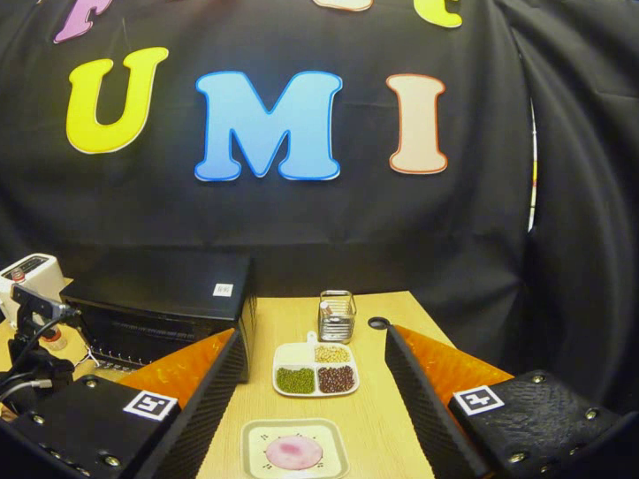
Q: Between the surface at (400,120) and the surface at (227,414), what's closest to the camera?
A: the surface at (227,414)
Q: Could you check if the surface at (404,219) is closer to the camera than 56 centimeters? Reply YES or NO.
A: NO
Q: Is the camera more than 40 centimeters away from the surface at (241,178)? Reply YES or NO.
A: YES
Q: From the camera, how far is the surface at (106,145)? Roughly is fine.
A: 51 centimeters
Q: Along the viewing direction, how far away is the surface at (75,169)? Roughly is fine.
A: 51 centimeters
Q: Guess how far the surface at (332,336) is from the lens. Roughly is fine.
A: 56 centimeters
